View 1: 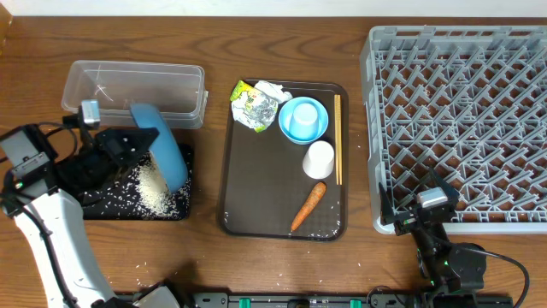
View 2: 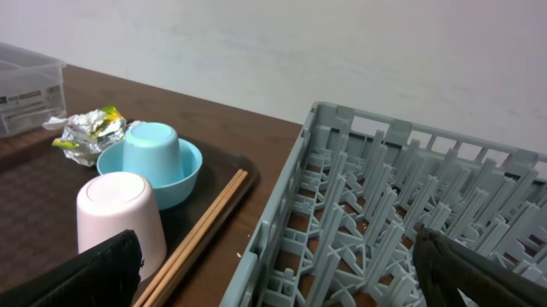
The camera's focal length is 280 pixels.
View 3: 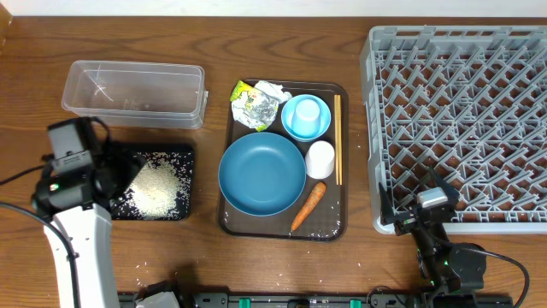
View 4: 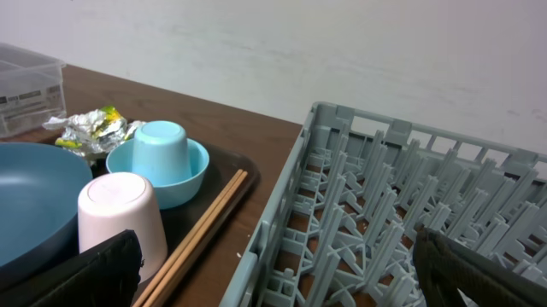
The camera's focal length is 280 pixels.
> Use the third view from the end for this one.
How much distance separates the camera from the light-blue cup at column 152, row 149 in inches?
11.6 inches
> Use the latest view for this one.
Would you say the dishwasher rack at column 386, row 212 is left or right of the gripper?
Right
